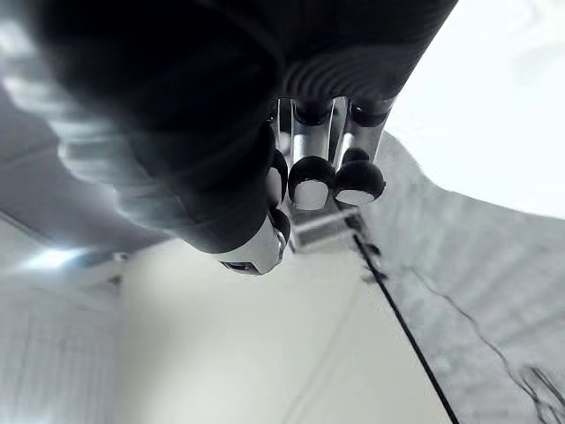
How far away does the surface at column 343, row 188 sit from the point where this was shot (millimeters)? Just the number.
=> 127
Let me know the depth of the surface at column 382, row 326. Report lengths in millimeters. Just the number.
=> 1967
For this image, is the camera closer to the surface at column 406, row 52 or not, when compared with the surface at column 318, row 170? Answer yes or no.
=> yes
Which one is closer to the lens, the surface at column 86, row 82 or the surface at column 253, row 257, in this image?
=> surface at column 86, row 82
